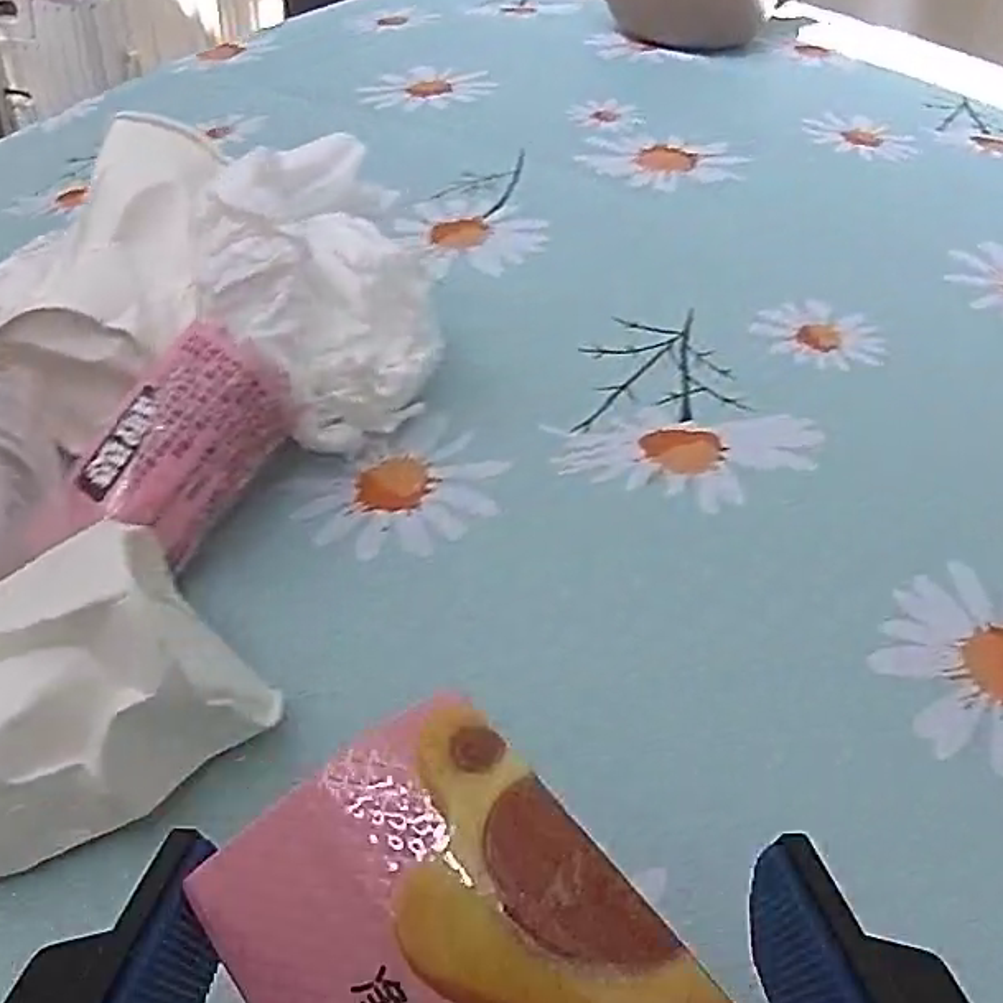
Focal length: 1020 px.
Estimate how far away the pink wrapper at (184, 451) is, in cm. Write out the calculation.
Real span ~ 3.3 cm
Edges: (129, 408), (242, 497)
Apparent span = sqrt((242 - 129)**2 + (497 - 408)**2) = 144 px
Distance = focal length * real span / apparent span = 1020 * 3.3 / 144 = 23.4 cm
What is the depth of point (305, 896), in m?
0.098
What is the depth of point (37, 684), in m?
0.171
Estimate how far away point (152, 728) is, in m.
0.176
